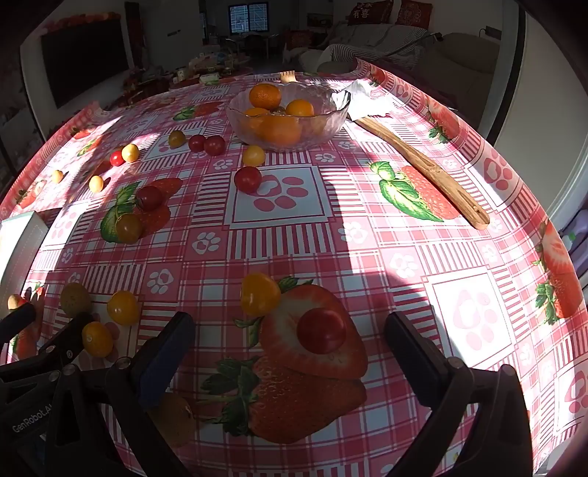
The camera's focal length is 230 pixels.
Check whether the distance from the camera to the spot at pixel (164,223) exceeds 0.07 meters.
Yes.

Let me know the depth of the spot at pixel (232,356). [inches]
~4.0 inches.

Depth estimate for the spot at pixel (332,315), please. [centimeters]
~9.4 centimeters.

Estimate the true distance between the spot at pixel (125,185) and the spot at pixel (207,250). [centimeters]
~14.9 centimeters.

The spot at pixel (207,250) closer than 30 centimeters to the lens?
Yes.

